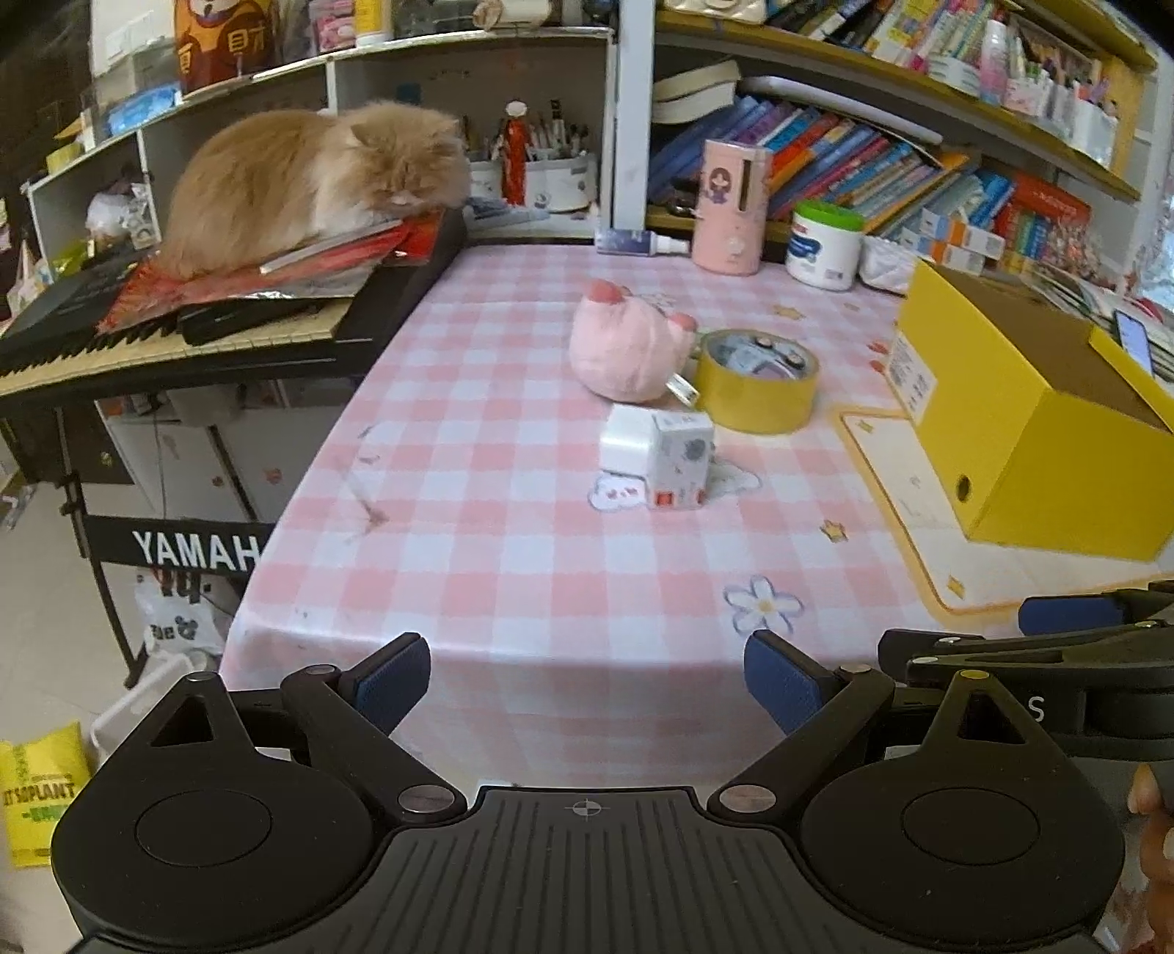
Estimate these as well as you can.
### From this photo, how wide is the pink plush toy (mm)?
The estimated width of the pink plush toy is 79mm.

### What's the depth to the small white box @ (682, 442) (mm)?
From where the picture was taken, the small white box @ (682, 442) is about 284mm away.

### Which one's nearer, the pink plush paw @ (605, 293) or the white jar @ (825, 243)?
Of the pink plush paw @ (605, 293) and the white jar @ (825, 243), the shallower in depth is the pink plush paw.

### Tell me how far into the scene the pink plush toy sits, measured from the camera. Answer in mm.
Looking through the camera, the pink plush toy is about 345mm away.

